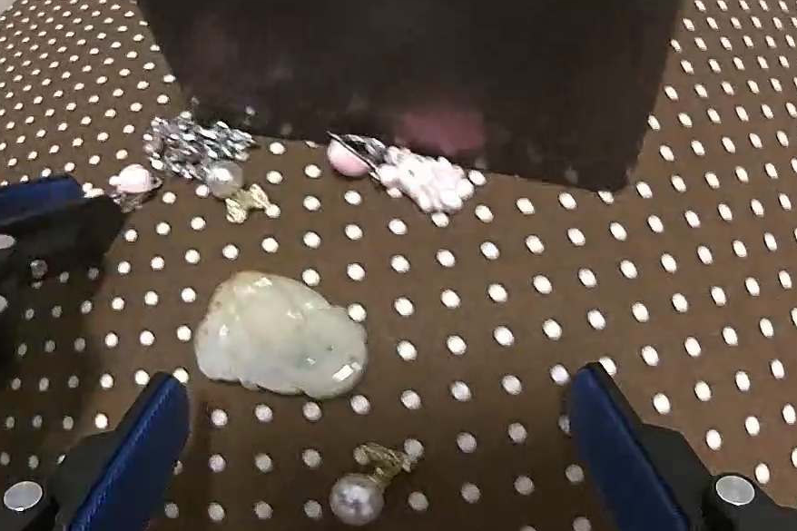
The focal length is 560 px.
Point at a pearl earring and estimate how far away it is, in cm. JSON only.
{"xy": [357, 496], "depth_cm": 11.1}
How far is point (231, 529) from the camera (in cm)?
11.8
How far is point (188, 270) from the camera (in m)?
0.158
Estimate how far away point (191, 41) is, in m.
0.151
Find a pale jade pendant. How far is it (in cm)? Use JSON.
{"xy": [281, 341], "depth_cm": 13.1}
